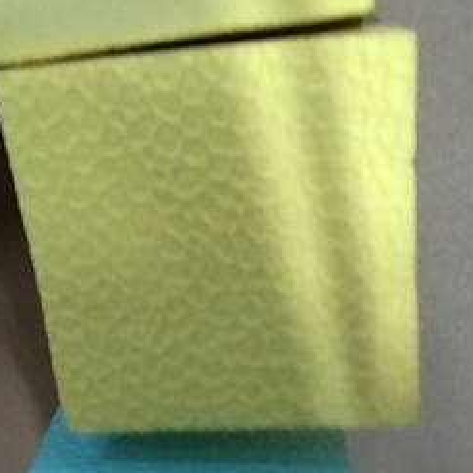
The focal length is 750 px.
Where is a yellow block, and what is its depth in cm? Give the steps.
Position in the image: (217, 194)
Edges: (30, 236), (414, 225)
Span in the image = sqrt((414 - 30)^2 + (236 - 225)^2) = 384 px
Physical span ≈ 5.8 cm
Distance = focal length * physical span / span in the image = 750 * 5.8 / 384 = 11.3 cm
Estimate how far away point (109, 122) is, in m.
0.106
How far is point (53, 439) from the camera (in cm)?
14.6
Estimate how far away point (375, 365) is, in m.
0.117
